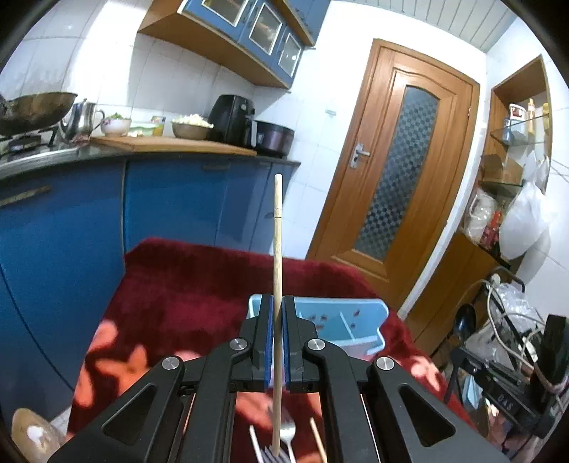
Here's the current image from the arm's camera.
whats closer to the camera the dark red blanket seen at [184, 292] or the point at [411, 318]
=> dark red blanket seen at [184, 292]
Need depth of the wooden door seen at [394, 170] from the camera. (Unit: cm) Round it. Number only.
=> 126
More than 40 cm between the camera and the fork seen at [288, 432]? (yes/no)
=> No
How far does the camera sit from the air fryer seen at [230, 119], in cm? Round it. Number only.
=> 97
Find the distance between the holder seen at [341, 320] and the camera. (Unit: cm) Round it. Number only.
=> 29
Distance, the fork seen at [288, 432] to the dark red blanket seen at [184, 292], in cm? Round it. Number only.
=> 27
